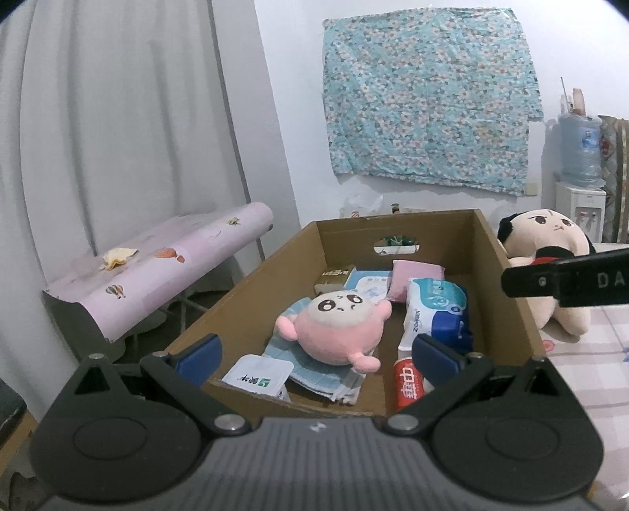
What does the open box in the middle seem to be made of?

Brown cardboard

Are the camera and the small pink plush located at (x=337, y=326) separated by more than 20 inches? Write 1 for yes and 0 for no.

0

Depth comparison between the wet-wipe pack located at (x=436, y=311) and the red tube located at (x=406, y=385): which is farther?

the wet-wipe pack

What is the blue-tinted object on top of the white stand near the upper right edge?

A large water bottle

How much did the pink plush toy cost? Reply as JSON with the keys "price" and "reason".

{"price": null, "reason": "The photo does not show what the toy cost."}

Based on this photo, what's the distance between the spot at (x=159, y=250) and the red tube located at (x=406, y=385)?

around 29.0 inches

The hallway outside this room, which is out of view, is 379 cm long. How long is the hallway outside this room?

The hallway is 379 cm long.

